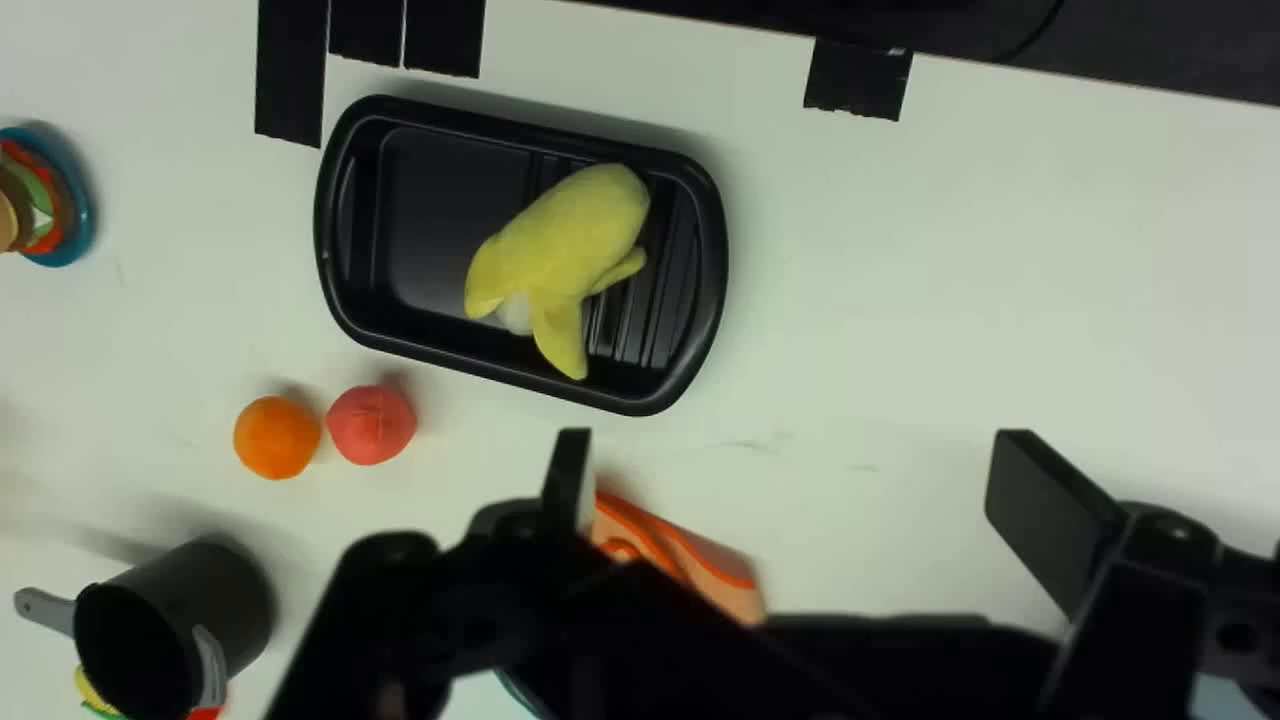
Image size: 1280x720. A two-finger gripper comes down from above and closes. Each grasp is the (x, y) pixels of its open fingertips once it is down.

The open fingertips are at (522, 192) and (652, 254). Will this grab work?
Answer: Yes

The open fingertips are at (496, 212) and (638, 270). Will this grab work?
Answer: Yes

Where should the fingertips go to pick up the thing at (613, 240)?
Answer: [[484, 219], [625, 286]]

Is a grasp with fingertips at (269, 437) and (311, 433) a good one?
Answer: No

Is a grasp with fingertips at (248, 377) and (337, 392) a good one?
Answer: No

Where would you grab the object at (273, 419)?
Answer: [[260, 382], [318, 479]]

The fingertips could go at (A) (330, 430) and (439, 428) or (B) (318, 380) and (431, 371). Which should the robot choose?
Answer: A

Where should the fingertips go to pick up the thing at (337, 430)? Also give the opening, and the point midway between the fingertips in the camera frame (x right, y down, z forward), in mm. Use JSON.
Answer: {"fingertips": [[350, 371], [409, 463]], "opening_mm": 73, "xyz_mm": [-176, 36, 490]}

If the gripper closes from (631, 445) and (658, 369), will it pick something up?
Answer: No

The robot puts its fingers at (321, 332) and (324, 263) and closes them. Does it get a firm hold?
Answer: No

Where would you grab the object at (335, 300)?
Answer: [[470, 382], [482, 313]]

